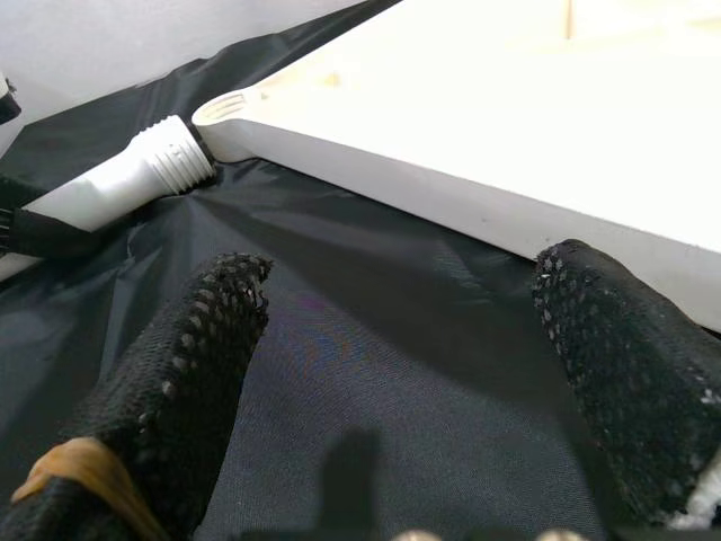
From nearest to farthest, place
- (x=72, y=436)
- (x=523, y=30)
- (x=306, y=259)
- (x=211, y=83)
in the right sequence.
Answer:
(x=72, y=436)
(x=306, y=259)
(x=523, y=30)
(x=211, y=83)

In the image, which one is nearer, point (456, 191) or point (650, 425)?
point (650, 425)

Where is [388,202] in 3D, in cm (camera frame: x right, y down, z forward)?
(1.4, -3.2, 22.8)

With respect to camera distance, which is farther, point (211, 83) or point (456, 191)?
point (211, 83)

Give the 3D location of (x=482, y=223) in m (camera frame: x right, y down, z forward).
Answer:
(0.048, -0.017, 0.181)

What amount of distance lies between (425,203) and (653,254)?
9.8cm

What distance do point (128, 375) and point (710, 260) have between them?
13.2cm

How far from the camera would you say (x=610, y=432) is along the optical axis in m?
0.07

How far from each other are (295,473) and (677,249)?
12.9 cm

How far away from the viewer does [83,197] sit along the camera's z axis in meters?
0.28

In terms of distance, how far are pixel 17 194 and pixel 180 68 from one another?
1.005ft

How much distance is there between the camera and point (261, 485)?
147mm

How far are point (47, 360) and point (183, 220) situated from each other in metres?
0.10

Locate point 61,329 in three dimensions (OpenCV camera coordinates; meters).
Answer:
(-0.157, 0.034, 0.238)

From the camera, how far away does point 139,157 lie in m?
0.30

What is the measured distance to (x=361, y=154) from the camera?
22.3 cm

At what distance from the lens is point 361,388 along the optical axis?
0.535ft

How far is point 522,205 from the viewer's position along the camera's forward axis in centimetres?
15.8

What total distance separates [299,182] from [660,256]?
201mm

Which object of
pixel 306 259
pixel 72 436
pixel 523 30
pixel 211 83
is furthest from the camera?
pixel 211 83

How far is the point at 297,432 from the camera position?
0.518 feet

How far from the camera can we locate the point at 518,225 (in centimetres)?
16.6

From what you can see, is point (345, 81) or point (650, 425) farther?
point (345, 81)
